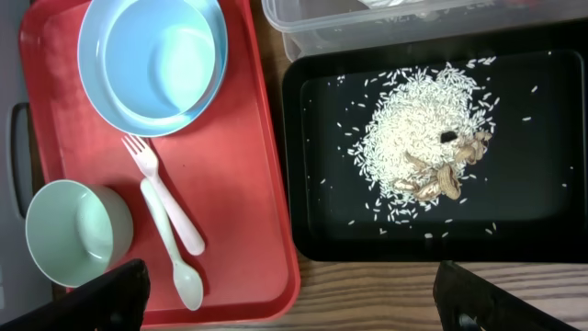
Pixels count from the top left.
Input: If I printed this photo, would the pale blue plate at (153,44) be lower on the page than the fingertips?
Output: No
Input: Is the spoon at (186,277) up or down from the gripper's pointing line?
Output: Down
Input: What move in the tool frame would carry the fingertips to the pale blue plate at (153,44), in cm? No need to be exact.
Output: Left by 16 centimeters, up by 6 centimeters, forward by 29 centimeters
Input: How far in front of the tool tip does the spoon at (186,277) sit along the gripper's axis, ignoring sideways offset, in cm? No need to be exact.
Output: 18 centimeters
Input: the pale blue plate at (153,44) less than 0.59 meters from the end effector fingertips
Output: Yes
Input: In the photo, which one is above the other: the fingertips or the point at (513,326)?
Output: The fingertips
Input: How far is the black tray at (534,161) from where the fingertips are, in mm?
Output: 276 millimeters
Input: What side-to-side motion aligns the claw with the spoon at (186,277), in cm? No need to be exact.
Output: Left by 12 centimeters
